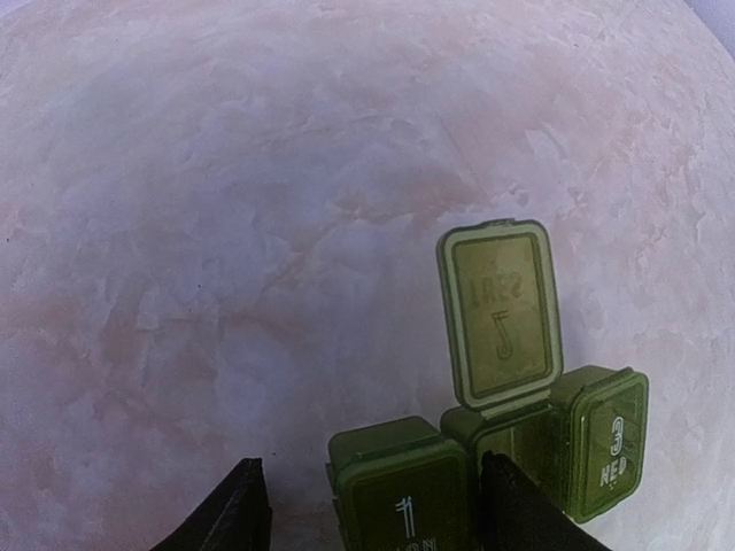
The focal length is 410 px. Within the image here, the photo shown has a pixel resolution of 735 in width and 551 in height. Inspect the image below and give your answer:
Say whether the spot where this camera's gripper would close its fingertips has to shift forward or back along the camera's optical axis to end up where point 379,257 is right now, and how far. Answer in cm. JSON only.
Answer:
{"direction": "forward", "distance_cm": 2.8}

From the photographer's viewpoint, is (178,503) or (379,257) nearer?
(178,503)

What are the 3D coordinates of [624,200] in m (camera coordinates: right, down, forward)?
(0.111, -0.033, 0.151)

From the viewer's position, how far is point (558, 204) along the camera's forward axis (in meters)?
0.142

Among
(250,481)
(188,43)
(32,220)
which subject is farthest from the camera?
(188,43)

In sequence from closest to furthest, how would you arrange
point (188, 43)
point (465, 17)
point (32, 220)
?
point (32, 220) < point (188, 43) < point (465, 17)

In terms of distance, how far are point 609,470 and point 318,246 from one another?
0.345 feet

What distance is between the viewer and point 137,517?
0.087 meters

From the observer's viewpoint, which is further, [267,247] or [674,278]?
[674,278]

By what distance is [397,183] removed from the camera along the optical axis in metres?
0.132

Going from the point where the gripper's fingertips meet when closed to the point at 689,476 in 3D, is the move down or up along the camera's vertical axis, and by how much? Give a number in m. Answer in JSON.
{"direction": "down", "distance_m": 0.032}

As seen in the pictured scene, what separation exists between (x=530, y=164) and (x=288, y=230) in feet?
0.312

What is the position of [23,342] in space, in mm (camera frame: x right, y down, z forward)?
(-109, 21, 94)

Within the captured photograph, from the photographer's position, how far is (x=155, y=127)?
0.124 meters

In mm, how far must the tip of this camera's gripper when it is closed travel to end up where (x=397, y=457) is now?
21

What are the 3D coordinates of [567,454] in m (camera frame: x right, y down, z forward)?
(0.049, 0.044, 0.085)

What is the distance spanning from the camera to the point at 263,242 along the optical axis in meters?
0.118

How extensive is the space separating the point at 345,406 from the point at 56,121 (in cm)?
15.2

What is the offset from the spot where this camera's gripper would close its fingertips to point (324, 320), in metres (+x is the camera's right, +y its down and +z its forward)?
(-0.014, -0.038, 0.020)

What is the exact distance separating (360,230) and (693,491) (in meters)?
0.174

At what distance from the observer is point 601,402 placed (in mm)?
88

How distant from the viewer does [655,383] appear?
0.414 feet

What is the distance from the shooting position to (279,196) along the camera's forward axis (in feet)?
0.406

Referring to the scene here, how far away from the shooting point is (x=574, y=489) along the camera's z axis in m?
0.083

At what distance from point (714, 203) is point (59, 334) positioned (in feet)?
1.000

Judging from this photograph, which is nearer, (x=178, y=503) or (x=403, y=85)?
(x=178, y=503)

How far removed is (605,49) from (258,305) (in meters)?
0.243
